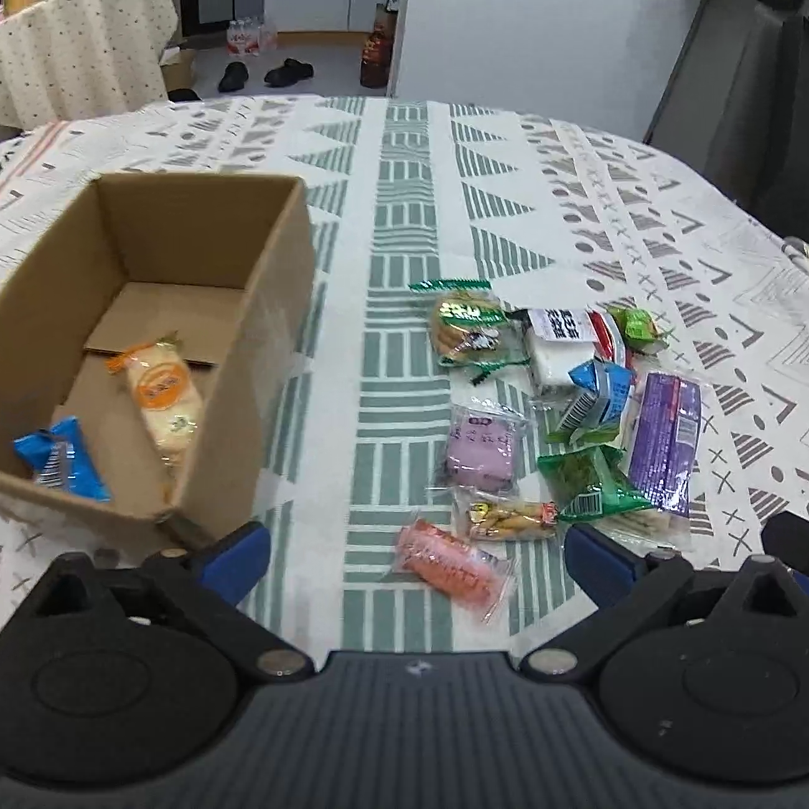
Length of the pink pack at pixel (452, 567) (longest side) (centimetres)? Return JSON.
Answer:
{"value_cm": 6}
